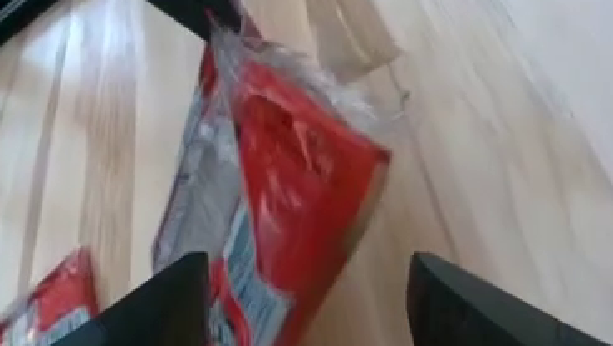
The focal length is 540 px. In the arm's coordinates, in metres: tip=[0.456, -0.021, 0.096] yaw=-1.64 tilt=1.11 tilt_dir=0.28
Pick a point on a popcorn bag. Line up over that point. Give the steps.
Popcorn bag: at (278, 183)
Spot straight below the gripper: (323, 286)
Error right in the image ~ -0.001 m
Error up in the image ~ 0.017 m
Image right, in the arm's axes = (cos(yaw), sin(yaw)) = (cos(-1.64), sin(-1.64)) = (-0.069, -0.998)
Image up, in the arm's axes = (-sin(yaw), cos(yaw)) = (0.998, -0.069)
Move = error right * image right + error up * image up = -0.001 * (-0.069, -0.998) + 0.017 * (0.998, -0.069) = (0.017, 0.000) m
Target = tip + move = (0.456, -0.021) + (0.017, 0.000) = (0.473, -0.021) m
Distance to move = sqrt(0.017**2 + 0.000**2) = 0.017 m
Lined up to begin with (within 0.02 m)? 0.017 < 0.02, so yes
